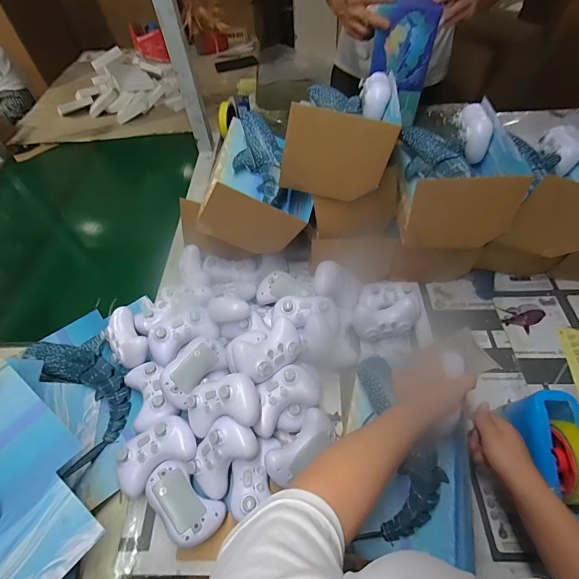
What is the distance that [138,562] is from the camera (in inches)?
17.86

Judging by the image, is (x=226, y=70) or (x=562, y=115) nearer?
(x=562, y=115)

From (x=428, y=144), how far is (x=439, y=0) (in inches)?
16.49

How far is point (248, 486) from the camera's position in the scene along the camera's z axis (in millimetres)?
467

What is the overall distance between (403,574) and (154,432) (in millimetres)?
366

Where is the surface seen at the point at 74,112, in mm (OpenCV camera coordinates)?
(-766, -629, 1231)

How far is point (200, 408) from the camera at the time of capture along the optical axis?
0.487 meters

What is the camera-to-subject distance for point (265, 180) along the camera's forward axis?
26.01 inches

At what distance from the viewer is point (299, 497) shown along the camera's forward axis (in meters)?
0.294

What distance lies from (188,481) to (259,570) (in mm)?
291

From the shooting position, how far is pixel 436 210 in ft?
1.716

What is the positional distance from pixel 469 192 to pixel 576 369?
38.1cm

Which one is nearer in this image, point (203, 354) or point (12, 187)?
point (203, 354)

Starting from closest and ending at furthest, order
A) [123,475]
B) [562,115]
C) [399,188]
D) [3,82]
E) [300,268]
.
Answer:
[123,475] < [399,188] < [300,268] < [562,115] < [3,82]

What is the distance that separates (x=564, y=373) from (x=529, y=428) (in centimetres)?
19.4

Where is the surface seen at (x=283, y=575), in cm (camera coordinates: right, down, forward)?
(-0.4, 18.3, 22.2)

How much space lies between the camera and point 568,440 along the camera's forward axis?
1.394ft

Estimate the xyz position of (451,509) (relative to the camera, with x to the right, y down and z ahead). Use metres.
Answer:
(0.203, 0.276, 0.433)

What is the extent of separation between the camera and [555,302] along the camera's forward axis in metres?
0.669

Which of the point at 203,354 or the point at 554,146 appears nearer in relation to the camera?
the point at 203,354

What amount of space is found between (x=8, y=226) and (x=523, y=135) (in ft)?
5.383

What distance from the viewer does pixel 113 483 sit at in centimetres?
50.2

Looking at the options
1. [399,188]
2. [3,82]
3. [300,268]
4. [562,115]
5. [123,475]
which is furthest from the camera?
[3,82]
